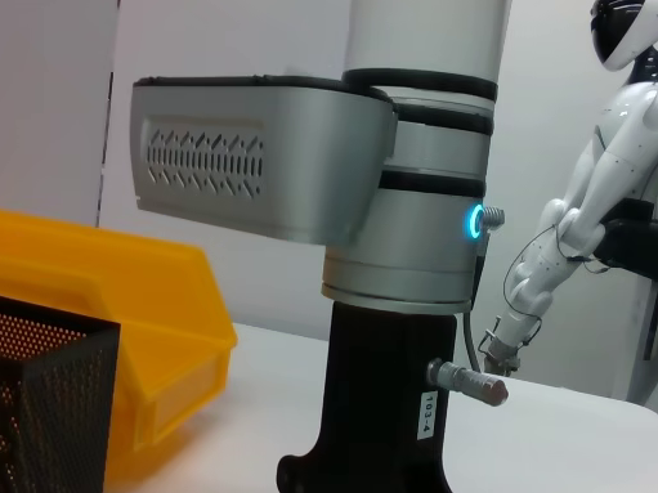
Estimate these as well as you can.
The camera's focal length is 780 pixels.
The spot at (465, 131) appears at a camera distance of 0.27m.
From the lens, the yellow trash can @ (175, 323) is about 0.55m away.
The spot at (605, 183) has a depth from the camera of 1.76m.
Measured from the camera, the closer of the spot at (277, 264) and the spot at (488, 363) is the spot at (277, 264).
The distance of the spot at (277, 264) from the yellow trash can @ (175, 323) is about 0.29m.
